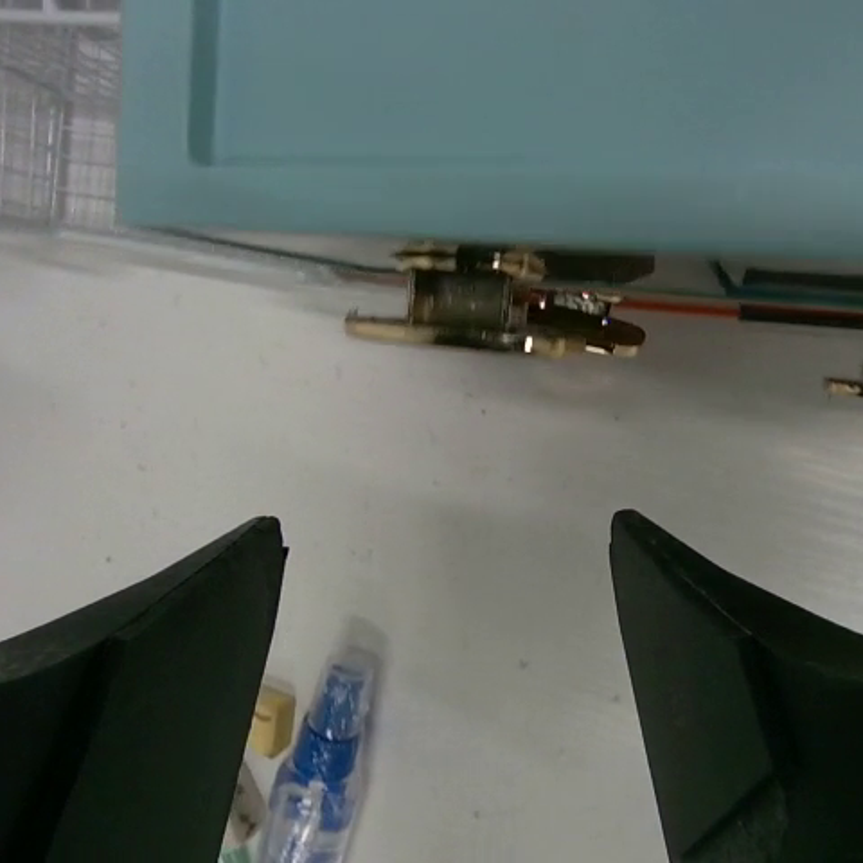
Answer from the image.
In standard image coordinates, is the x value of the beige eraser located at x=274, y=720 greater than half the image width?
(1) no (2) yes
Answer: 1
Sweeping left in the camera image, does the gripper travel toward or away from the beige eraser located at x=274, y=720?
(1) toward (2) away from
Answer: 1
